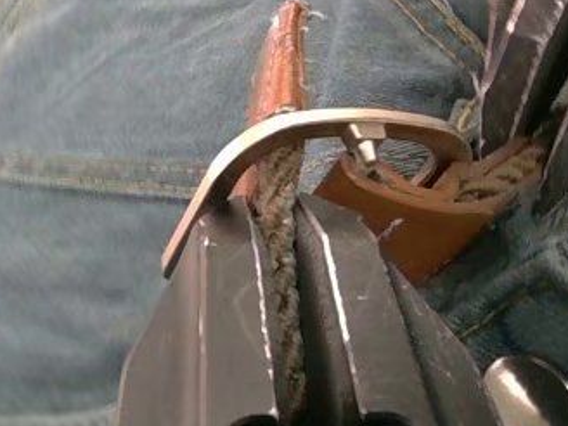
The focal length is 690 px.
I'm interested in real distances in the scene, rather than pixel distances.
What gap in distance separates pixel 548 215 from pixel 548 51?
0.100 ft

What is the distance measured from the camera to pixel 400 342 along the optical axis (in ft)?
0.22

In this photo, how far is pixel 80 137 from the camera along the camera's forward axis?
215 mm

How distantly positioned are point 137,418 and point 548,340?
0.09 metres

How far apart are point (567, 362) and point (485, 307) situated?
0.051ft

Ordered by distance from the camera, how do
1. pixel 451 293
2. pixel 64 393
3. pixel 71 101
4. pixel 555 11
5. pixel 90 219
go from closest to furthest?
1. pixel 555 11
2. pixel 451 293
3. pixel 64 393
4. pixel 90 219
5. pixel 71 101

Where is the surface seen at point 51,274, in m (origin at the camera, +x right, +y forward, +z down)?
(-0.064, 0.183, 0.017)

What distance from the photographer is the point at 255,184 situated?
89 millimetres

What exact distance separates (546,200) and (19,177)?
0.16 meters

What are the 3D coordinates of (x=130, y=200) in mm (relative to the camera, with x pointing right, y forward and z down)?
(-44, 192, -4)

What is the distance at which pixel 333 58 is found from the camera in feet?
0.64

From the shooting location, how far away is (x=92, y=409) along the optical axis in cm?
15.5

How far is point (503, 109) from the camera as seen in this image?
0.12 m

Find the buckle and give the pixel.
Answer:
(312, 151)

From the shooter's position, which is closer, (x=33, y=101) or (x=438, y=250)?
(x=438, y=250)

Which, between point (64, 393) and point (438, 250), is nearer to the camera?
point (438, 250)

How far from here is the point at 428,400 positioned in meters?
0.06

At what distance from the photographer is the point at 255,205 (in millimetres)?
86
